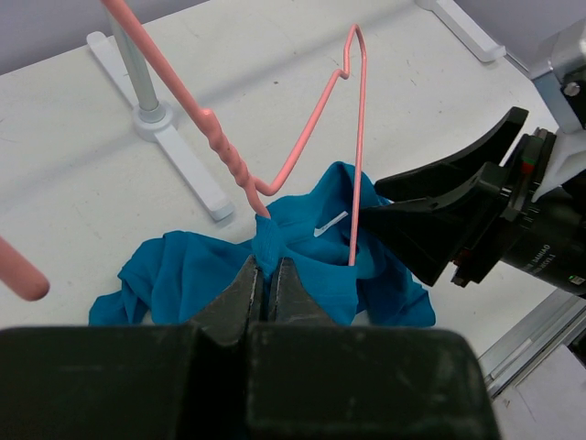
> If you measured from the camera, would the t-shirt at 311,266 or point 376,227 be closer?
t-shirt at 311,266
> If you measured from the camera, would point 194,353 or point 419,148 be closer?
point 194,353
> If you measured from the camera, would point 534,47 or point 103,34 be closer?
point 103,34
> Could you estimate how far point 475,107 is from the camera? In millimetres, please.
588
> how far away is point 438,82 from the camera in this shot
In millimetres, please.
604
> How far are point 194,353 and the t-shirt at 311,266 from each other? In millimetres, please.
132
